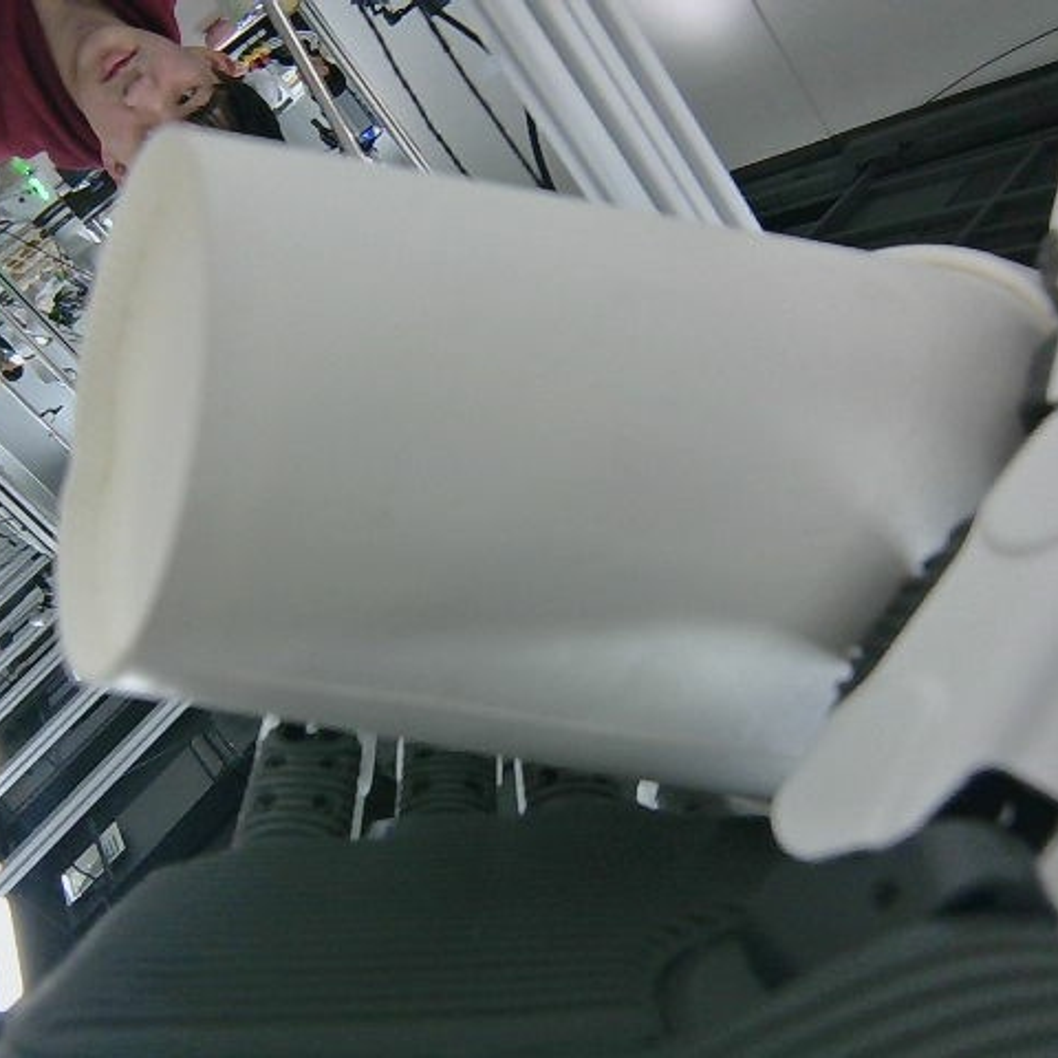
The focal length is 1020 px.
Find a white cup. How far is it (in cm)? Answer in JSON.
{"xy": [457, 463], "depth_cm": 10.9}
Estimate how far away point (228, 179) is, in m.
0.110
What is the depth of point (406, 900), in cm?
10.4
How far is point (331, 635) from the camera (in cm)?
11.8
